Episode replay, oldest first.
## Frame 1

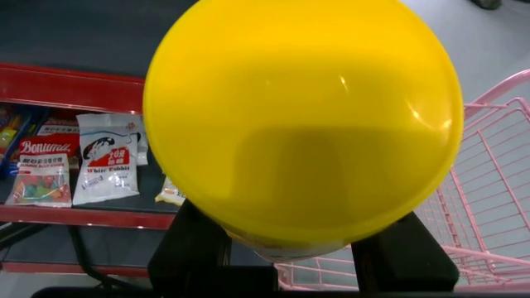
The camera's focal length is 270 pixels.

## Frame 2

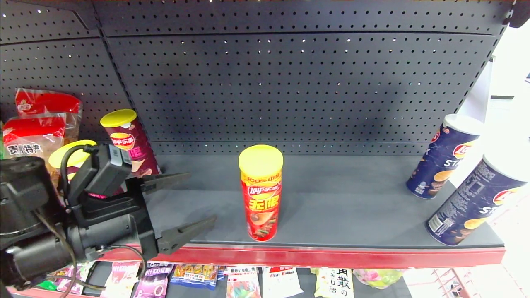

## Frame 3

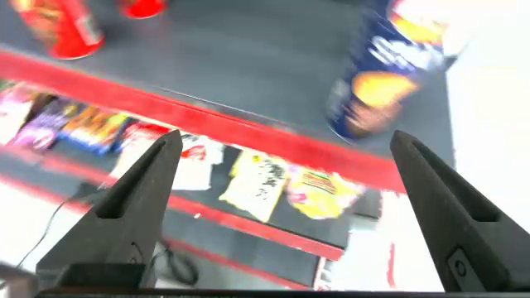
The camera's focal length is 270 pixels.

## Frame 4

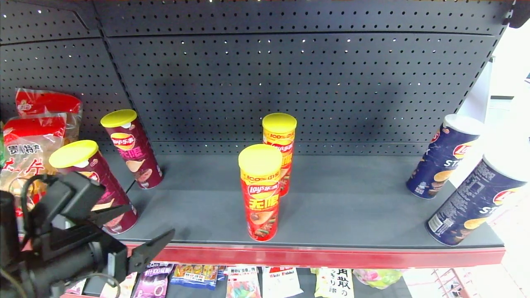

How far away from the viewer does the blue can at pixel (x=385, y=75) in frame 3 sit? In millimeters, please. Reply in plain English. The blue can at pixel (x=385, y=75) in frame 3 sits about 225 mm away.
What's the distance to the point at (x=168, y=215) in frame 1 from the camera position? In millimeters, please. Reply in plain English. About 633 mm.
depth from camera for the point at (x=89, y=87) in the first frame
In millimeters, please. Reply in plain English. About 274 mm from the camera.
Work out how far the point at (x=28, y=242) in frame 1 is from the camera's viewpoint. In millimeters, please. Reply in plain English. Depth: 917 mm.
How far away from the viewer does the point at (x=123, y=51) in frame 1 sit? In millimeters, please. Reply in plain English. It's 292 mm away.
